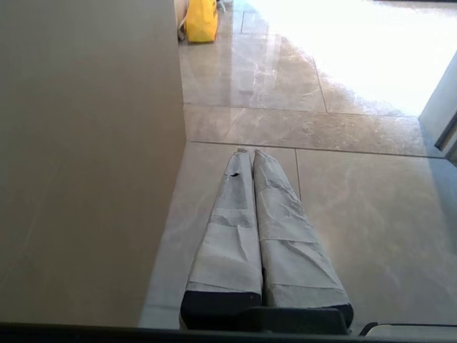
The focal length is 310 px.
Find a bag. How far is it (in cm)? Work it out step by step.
Location: (201, 17)
Endpoints: (185, 21), (217, 21)
Apparent size = 217 − 185 = 32 px
True size ≈ 18.5 cm
Distance = focal length × true size ÷ apparent size = 310 × 18.5 ÷ 32 = 179.2 cm
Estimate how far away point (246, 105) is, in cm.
133.5
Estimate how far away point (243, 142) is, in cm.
116.5
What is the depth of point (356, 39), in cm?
186.1
